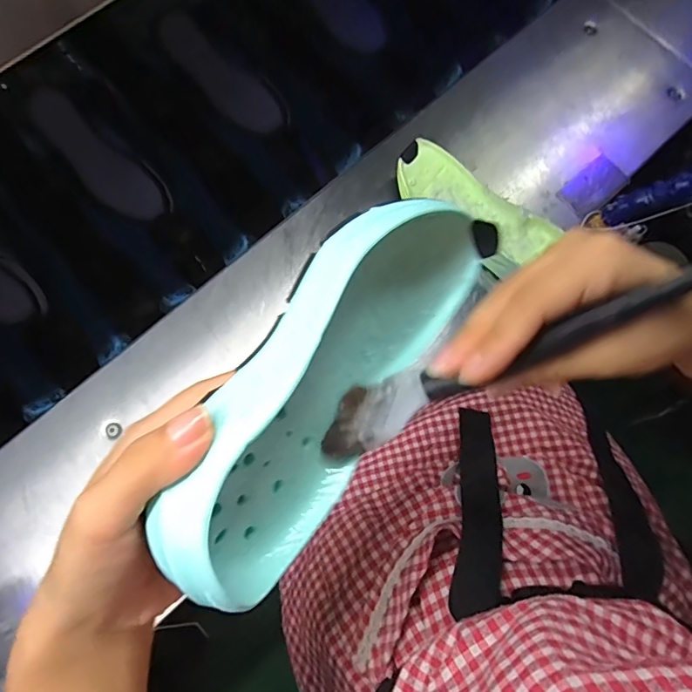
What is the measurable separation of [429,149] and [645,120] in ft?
0.99

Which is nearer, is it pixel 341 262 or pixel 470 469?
pixel 341 262

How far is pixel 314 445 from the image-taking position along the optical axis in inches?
8.75

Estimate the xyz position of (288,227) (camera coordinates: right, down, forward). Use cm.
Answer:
(-6.6, -13.8, 56.6)

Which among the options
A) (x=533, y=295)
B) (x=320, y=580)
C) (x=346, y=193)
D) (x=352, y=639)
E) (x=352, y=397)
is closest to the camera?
(x=533, y=295)

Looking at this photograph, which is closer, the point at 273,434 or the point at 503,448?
the point at 273,434

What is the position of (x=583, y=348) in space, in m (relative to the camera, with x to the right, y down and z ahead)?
(0.101, 0.001, 0.207)

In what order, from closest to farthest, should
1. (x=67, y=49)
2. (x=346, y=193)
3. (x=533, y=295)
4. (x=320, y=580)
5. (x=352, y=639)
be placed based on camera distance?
(x=533, y=295), (x=352, y=639), (x=320, y=580), (x=346, y=193), (x=67, y=49)

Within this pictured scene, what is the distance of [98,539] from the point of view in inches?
6.50

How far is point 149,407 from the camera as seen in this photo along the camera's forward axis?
1.660ft

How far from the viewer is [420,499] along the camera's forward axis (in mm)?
432

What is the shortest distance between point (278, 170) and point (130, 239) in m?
0.21

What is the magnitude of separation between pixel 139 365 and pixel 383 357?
1.146 ft

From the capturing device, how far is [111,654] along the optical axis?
0.652ft

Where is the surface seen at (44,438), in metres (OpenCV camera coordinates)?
(-0.305, 0.094, 0.494)

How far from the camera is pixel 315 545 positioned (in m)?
0.47

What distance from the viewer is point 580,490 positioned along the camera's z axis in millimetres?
449

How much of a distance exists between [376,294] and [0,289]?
20.25 inches

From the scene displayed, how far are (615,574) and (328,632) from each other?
8.97 inches

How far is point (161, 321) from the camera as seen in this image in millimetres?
525

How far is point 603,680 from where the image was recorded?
19.9 cm

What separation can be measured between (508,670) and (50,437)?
46.6 cm

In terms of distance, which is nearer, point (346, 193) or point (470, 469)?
point (470, 469)
